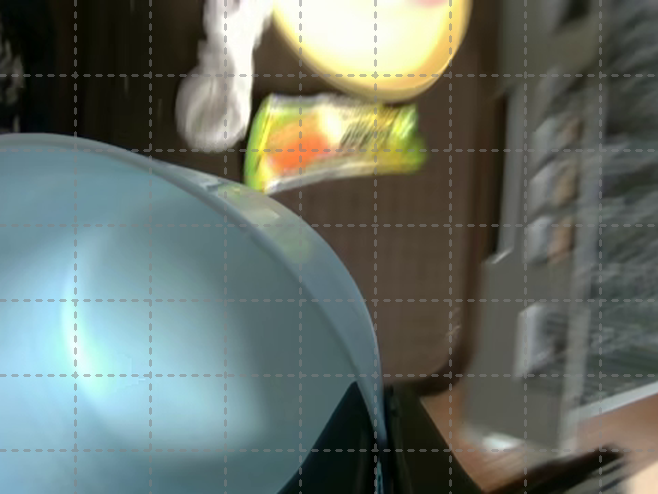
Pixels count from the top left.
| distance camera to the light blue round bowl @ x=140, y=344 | 142 mm. |
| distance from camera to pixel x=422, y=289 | 359 mm. |
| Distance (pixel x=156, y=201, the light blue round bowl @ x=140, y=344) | 47 mm. |
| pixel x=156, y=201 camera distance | 125 mm. |
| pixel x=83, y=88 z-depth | 226 mm. |
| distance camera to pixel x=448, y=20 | 335 mm. |
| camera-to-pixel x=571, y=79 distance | 323 mm. |
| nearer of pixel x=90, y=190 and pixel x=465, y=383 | Pixel x=90, y=190. |
